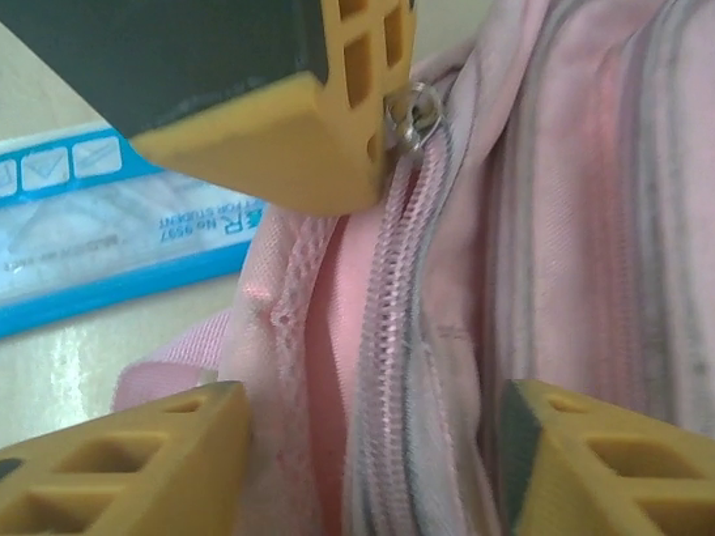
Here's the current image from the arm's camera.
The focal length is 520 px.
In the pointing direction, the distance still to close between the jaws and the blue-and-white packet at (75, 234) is 10.8 cm.
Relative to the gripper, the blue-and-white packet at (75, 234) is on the left.
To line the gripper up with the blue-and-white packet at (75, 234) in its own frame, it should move 12.0 cm to the left and 2.4 cm down.
